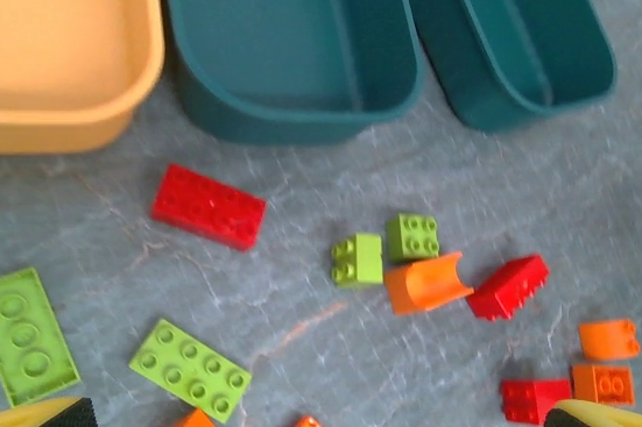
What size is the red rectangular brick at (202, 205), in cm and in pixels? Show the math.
Actual span ≈ 6.4 cm
Edge pixels: (158, 189), (260, 227)
Span in pixels = √((260 − 158)² + (227 − 189)²) = 109 px
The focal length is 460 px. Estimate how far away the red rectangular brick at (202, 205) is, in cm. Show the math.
Depth = focal length × actual span / span in pixels = 460 × 6.4 / 109 = 27.0 cm
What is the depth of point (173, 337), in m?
0.26
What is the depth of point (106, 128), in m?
0.24
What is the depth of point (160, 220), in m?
0.28
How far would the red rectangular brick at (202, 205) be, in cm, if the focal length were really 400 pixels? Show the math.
Depth = focal length × actual span / span in pixels = 400 × 6.4 / 109 = 23.5 cm
